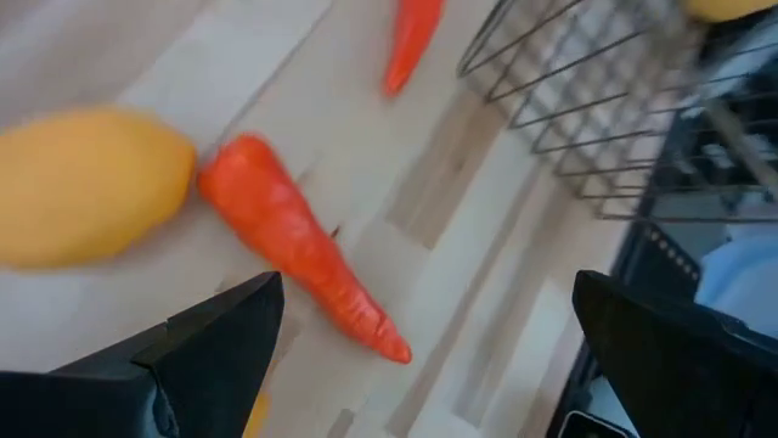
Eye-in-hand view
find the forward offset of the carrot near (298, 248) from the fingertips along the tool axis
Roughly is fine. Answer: 0.07 metres
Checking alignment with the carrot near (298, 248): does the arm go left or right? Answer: left
